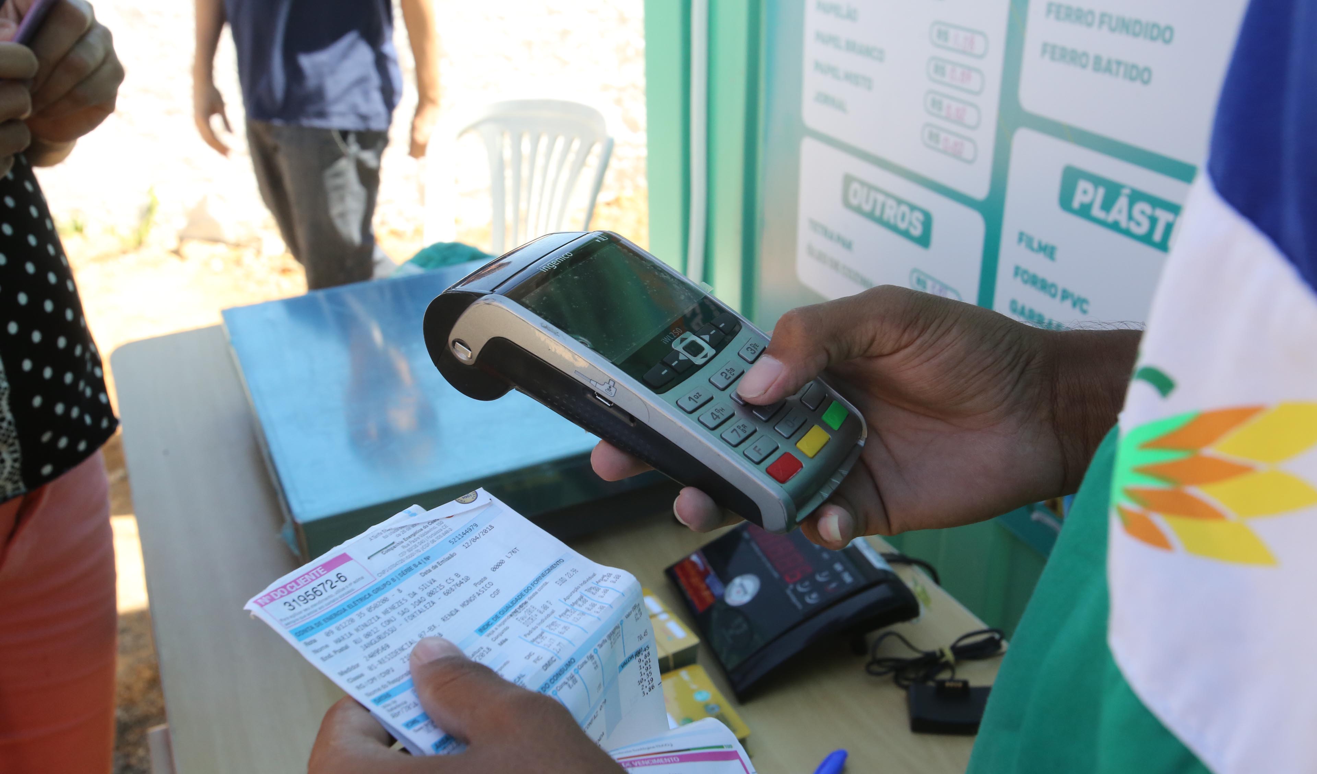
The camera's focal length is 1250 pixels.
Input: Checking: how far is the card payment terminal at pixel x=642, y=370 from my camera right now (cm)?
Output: 50.3 centimeters.
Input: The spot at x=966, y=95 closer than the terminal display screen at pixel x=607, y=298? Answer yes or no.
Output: no
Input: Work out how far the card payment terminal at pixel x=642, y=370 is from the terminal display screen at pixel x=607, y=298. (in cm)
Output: Close to 4.0 centimeters.
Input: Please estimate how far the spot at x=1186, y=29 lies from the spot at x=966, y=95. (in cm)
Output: It's about 16.8 centimeters.
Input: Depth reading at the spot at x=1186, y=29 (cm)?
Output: Approximately 59.7 centimeters.
